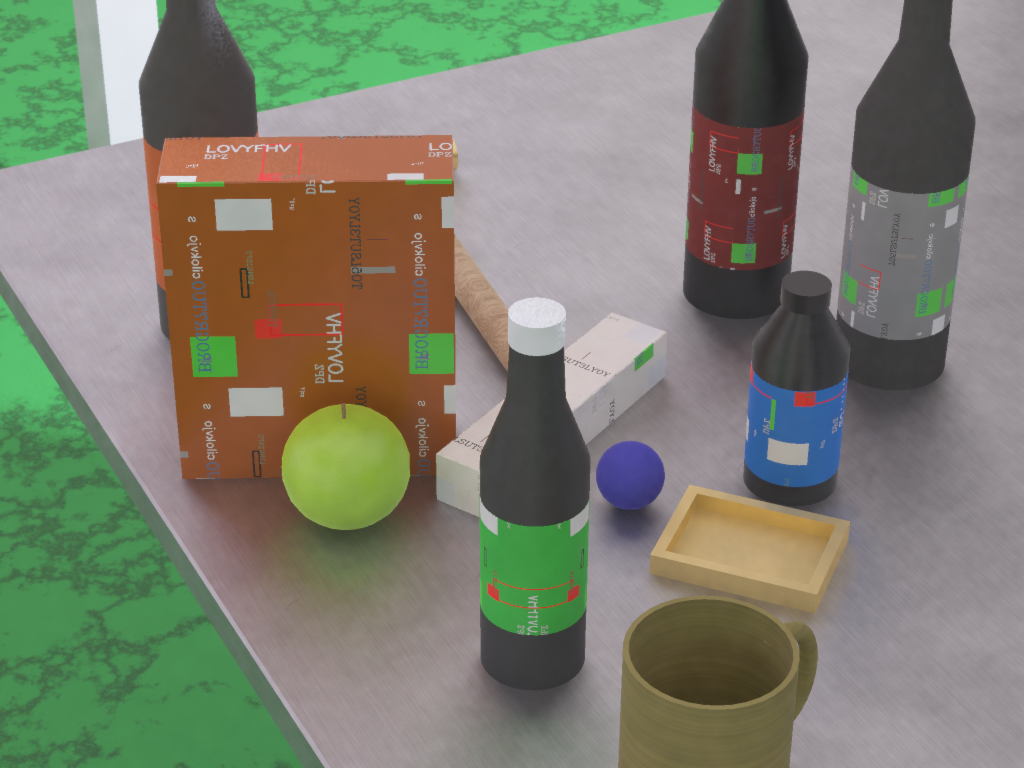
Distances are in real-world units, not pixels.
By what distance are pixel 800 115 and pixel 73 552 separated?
1.34m

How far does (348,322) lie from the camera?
1432 millimetres

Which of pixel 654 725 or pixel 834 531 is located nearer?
pixel 654 725

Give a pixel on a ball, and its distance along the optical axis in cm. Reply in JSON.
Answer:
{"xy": [630, 475], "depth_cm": 144.1}

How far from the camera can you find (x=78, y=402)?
1590mm

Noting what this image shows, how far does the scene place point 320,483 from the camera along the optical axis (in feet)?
4.62

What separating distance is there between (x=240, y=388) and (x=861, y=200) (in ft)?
1.37

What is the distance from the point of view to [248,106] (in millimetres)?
1541

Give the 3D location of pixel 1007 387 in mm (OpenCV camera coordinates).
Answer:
(333, 2, 1585)

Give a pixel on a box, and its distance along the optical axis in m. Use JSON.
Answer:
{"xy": [307, 291], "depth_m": 1.419}

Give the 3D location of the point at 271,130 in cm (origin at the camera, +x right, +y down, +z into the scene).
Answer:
(-19.3, -20.3, 189.0)

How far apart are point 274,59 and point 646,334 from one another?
2.27m

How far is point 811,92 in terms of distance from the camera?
1.95 metres

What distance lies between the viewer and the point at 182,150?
4.620 ft

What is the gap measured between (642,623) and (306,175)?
1.157ft

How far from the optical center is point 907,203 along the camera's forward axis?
1503 millimetres

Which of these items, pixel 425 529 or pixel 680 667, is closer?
pixel 680 667

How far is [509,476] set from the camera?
1.25 metres

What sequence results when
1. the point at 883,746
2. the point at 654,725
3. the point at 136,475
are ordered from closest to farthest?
the point at 654,725
the point at 883,746
the point at 136,475
